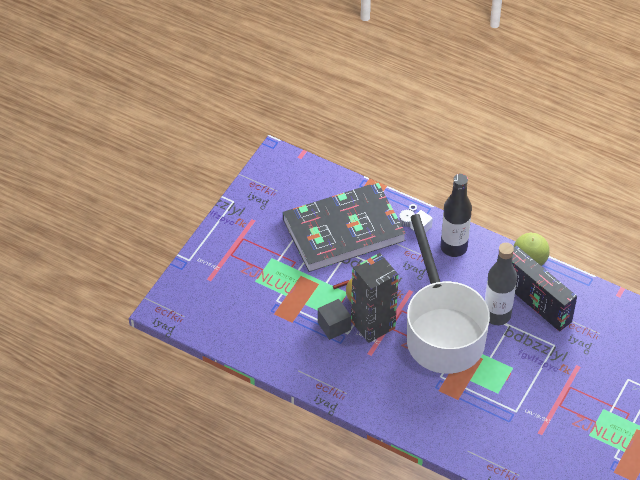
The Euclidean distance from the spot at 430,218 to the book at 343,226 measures 0.19 m.
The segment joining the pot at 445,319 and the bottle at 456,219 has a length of 0.21 m.
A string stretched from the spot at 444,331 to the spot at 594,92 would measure 1.56 m.
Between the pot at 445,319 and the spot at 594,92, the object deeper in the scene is the spot at 594,92.
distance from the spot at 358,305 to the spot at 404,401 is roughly 0.22 m
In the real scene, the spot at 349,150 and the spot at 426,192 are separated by 0.26 m, point to point.
